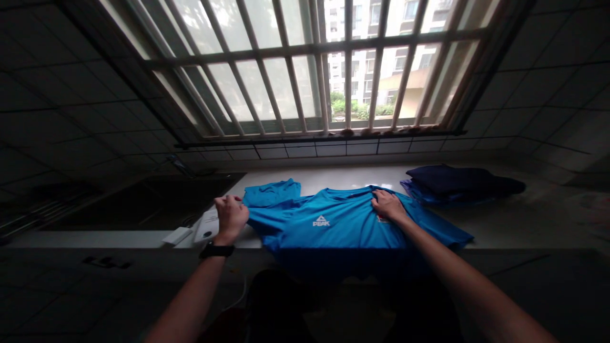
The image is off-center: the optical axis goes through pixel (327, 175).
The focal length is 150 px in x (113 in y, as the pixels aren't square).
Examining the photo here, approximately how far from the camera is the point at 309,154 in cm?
76.0

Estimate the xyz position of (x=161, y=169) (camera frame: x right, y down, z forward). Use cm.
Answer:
(-79.4, -4.1, 71.6)

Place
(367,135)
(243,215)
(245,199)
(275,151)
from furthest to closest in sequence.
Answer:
(275,151) > (367,135) > (245,199) > (243,215)

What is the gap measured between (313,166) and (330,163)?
3.70 inches

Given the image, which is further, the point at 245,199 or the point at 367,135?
the point at 367,135

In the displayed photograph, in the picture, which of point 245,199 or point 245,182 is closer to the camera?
point 245,199

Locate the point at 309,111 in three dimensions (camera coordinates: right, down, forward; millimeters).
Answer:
(-92, -417, 736)

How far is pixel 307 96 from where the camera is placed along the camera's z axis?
0.698m

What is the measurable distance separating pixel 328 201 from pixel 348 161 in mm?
349

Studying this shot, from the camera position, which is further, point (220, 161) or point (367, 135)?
point (220, 161)

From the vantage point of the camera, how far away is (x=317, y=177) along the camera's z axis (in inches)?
31.23

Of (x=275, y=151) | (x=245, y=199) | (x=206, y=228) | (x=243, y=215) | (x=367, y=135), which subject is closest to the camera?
(x=243, y=215)

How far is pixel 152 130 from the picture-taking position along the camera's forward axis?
67.2 centimetres

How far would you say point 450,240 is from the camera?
1.204 feet

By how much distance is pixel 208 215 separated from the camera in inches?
18.85

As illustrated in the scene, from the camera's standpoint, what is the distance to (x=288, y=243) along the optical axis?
396 mm

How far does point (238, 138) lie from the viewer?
71.6 centimetres

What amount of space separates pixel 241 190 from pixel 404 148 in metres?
0.782

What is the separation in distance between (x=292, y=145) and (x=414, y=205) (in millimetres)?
607

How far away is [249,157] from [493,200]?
1003mm

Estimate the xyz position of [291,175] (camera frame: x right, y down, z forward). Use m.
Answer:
(-0.191, -0.004, 0.781)

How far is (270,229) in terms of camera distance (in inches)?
16.74

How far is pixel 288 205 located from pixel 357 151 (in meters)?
0.465
